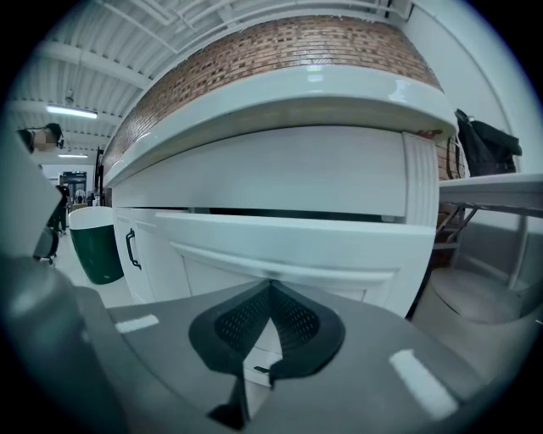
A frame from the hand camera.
Point (218, 158) appears at a camera distance of 6 inches.
From where the picture was taken, point (181, 164) is about 6 inches away.
By my estimate, point (221, 147) is 5 inches from the camera.
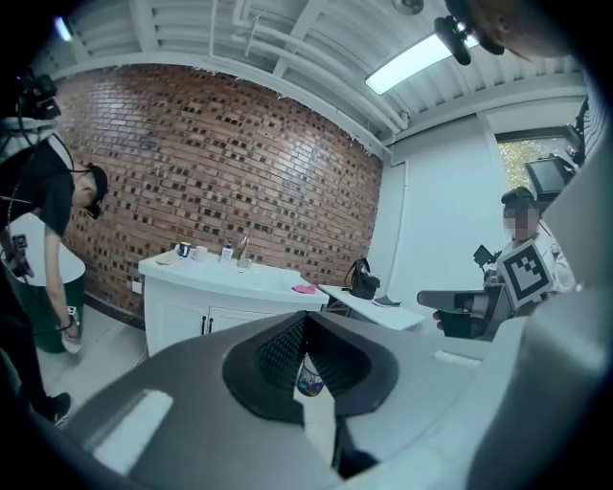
Point (251, 306) appears at a camera distance of 27 inches.
From where the picture was taken, point (283, 117) is about 44 inches away.
By my estimate, point (394, 272) is 53 inches from the camera.
